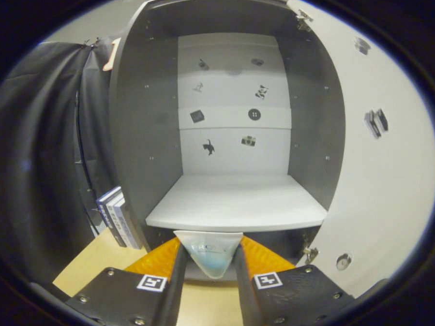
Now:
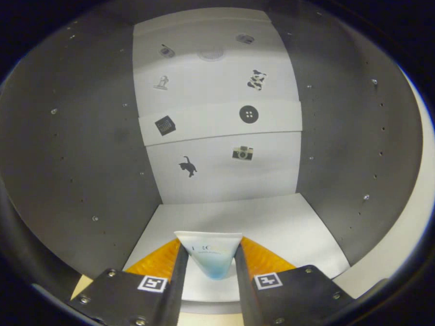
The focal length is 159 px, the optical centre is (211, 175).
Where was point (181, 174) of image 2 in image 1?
[203, 152]
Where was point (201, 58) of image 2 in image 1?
[226, 74]
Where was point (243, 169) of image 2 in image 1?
[248, 152]
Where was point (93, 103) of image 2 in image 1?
[158, 90]
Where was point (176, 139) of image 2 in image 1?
[203, 126]
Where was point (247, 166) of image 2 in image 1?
[251, 150]
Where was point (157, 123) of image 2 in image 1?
[191, 114]
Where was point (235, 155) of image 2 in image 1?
[243, 142]
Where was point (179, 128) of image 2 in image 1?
[206, 119]
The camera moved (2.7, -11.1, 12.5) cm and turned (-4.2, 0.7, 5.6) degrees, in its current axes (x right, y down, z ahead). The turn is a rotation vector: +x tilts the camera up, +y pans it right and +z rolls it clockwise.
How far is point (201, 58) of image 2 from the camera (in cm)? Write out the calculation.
Same point in image 1: (226, 74)
Lens distortion: too large to triangulate
Depth by eye ≈ 24.6 cm
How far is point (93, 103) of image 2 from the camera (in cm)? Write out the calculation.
Same point in image 1: (158, 90)
Lens distortion: too large to triangulate
Depth by eye ≈ 16.3 cm
